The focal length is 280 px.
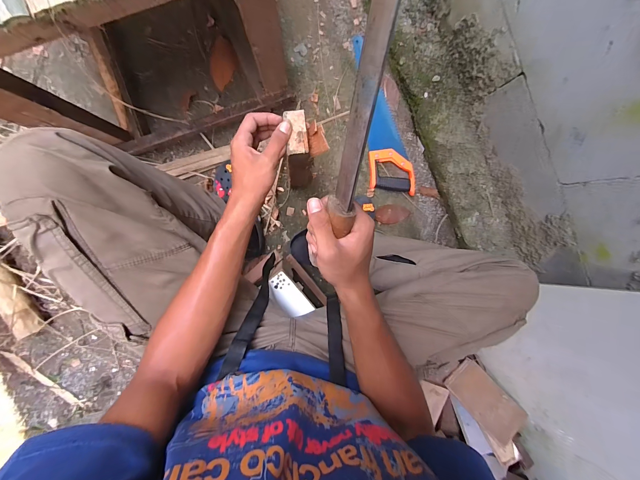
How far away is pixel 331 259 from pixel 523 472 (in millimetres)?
1046

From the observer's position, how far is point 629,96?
0.395 meters

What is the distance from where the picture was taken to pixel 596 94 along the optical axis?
43.1cm

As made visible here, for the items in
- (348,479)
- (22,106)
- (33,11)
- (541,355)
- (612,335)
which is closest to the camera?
(348,479)

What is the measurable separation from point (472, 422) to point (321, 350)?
60.4 centimetres

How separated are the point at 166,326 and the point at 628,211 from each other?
710mm

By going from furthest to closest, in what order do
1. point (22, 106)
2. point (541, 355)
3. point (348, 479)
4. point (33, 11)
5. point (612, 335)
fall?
point (541, 355) > point (612, 335) > point (22, 106) > point (33, 11) > point (348, 479)

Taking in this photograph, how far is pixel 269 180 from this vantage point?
376mm

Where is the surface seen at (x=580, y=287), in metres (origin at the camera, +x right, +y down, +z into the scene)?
(0.543, 0.099, 0.586)

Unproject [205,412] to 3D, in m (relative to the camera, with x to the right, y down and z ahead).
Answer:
(-0.131, 0.197, 0.320)

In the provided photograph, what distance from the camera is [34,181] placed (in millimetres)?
291

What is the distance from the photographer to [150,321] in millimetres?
368

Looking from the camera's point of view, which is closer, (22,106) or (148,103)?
(22,106)

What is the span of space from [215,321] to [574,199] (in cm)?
66.4

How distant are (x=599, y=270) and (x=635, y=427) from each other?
0.330m

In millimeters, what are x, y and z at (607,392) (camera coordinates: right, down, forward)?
(602, 320, 589)

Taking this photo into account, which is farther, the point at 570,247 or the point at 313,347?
the point at 570,247

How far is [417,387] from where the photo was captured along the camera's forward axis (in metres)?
0.396

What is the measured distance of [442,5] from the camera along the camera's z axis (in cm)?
64.1

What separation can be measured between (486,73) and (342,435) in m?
0.721

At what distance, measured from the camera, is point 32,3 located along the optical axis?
30.5 cm

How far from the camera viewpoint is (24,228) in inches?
11.31

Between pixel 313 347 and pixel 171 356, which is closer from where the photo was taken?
pixel 171 356
